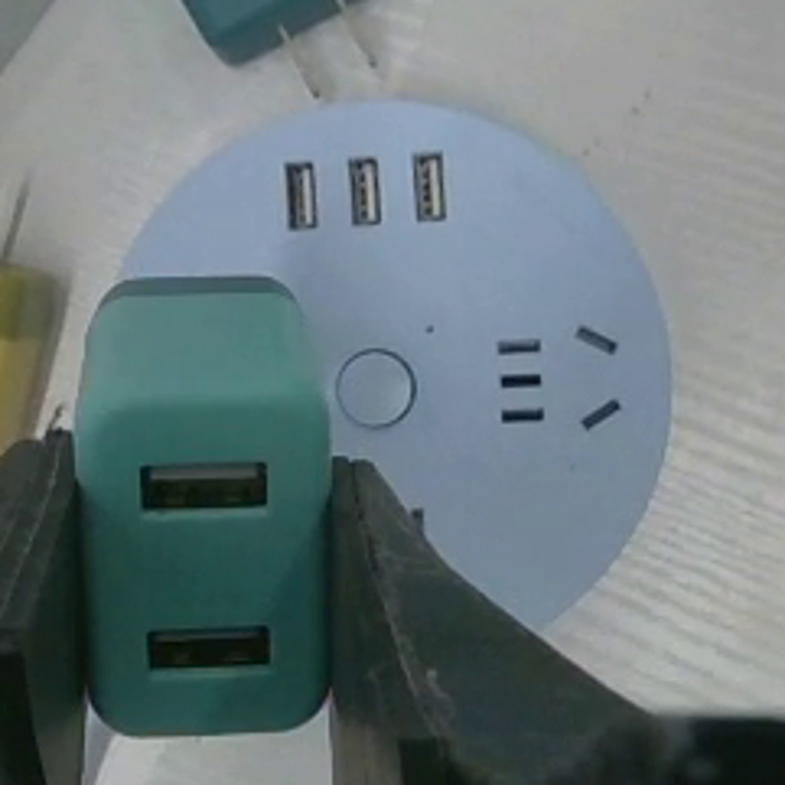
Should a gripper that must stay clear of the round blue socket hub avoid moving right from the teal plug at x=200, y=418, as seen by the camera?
yes

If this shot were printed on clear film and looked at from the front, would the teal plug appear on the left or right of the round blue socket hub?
left

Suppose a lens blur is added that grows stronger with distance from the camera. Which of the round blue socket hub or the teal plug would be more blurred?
the round blue socket hub

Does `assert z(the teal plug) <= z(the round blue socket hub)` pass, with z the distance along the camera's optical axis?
yes

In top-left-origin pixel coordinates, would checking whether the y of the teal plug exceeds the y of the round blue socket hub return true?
yes

